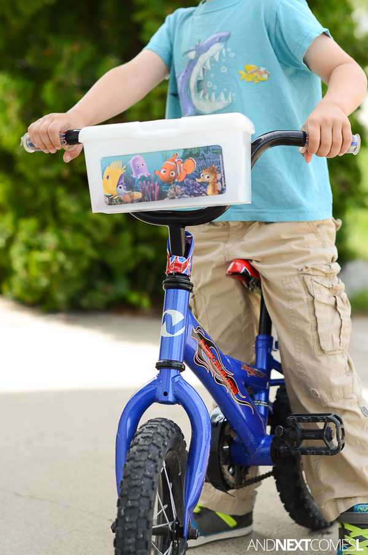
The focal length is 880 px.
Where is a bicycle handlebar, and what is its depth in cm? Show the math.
Pixel: (207, 211)
Edge pixels: (27, 149), (356, 152)
Apparent size = sqrt((356 - 27)**2 + (152 - 149)**2) = 329 px
Physical size ~ 46.4 cm
Distance = focal length * physical size / apparent size = 880 * 46.4 / 329 = 124.1 cm
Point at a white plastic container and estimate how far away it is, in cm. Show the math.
Pixel: (168, 163)
Edge pixels: (88, 169), (249, 157)
Apparent size = sqrt((249 - 88)**2 + (169 - 157)**2) = 161 px
Physical size ~ 21.6 cm
Distance = focal length * physical size / apparent size = 880 * 21.6 / 161 = 118.1 cm
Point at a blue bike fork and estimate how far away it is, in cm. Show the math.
Pixel: (171, 395)
Edge pixels: (169, 288), (186, 536)
Apparent size = sqrt((186 - 169)**2 + (536 - 288)**2) = 249 px
Physical size ~ 35.1 cm
Distance = focal length * physical size / apparent size = 880 * 35.1 / 249 = 124.0 cm
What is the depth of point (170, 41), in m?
1.57
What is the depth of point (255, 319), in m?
1.62
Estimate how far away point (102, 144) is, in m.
1.20
